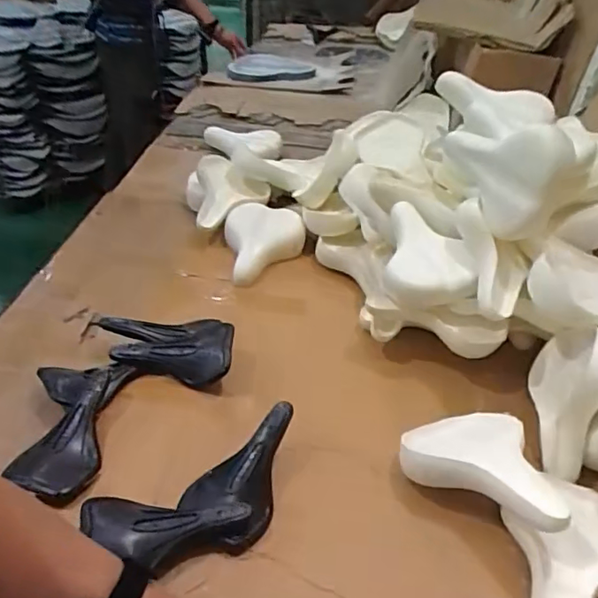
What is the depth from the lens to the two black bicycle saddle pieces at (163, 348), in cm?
99.9
